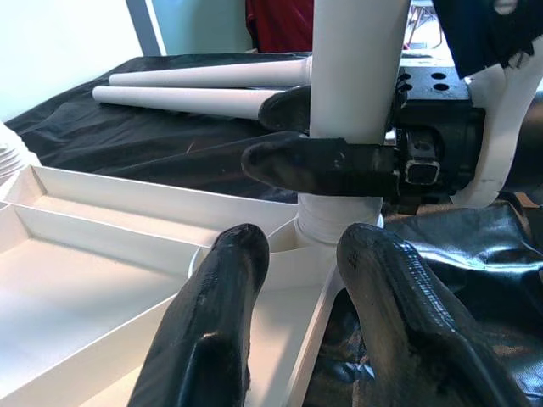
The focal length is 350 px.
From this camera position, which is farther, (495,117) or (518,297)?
(518,297)

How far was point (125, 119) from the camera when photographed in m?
0.45

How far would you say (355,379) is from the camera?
0.16 metres

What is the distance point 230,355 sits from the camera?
0.06 m

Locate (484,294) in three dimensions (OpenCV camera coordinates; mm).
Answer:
(121, 53, 196)

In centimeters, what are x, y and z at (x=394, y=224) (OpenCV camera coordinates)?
(8.5, 1.5, 24.3)

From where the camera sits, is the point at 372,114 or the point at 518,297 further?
the point at 518,297

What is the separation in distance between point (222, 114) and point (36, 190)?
0.21m

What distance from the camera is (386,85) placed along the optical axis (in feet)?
0.45

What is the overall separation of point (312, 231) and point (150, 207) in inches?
5.87

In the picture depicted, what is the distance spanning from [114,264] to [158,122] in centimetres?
25.0

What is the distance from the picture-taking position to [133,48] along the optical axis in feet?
2.62

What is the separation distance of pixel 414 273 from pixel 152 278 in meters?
0.19

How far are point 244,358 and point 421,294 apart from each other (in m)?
0.04

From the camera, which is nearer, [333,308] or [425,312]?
[425,312]

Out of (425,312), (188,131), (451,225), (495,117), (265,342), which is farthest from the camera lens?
(188,131)

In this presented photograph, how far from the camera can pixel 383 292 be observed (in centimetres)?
7.0

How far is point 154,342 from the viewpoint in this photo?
0.207ft

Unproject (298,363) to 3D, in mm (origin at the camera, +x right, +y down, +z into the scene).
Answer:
(10, 69, 148)

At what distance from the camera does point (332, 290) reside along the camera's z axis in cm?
17.5

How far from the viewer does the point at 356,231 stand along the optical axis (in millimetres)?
89

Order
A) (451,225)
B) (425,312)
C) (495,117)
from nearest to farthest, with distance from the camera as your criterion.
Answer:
1. (425,312)
2. (495,117)
3. (451,225)
